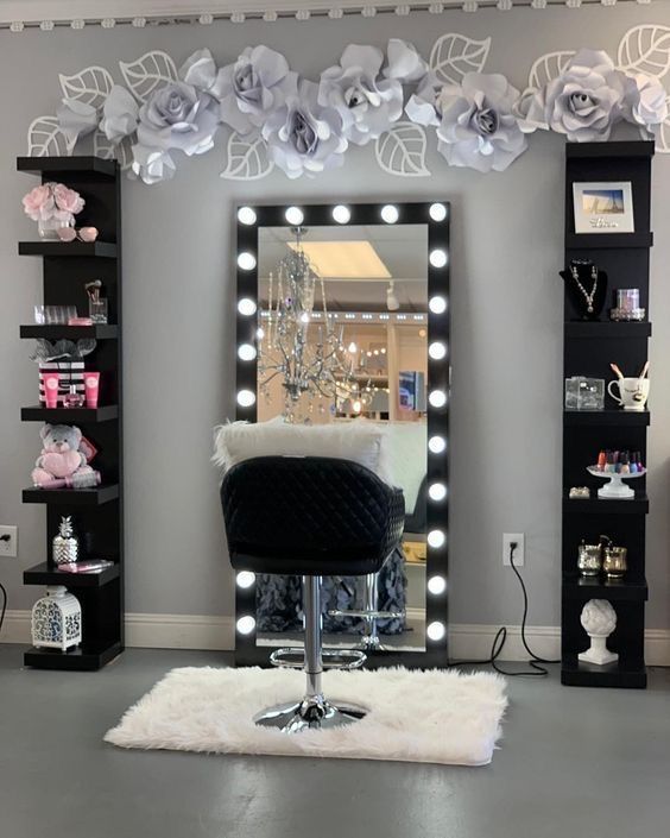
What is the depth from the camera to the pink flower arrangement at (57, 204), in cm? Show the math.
Edge pixels: (22, 204), (84, 204)
Real size across the line of sight ≈ 22.7 cm
Size in the image = 84 − 22 = 62 px
Focal length ≈ 1140 px
Distance = focal length × real size / size in the image = 1140 × 22.7 / 62 = 417.4 cm
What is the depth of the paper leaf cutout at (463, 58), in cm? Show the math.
Edge pixels: (428, 58), (487, 58)
Real size across the line of sight ≈ 21.2 cm
Size in the image = 487 − 428 = 59 px
Distance = focal length × real size / size in the image = 1140 × 21.2 / 59 = 409.6 cm
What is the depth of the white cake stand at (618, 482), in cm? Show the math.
Edge pixels: (586, 469), (646, 473)
Real size across the line of sight ≈ 20.5 cm
Size in the image = √((646 − 586)² + (473 − 469)²) = 60 px
Distance = focal length × real size / size in the image = 1140 × 20.5 / 60 = 389.5 cm
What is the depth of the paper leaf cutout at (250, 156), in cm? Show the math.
Edge pixels: (224, 167), (274, 167)
Real size across the line of sight ≈ 18.4 cm
Size in the image = 274 − 224 = 50 px
Distance = focal length × real size / size in the image = 1140 × 18.4 / 50 = 419.5 cm
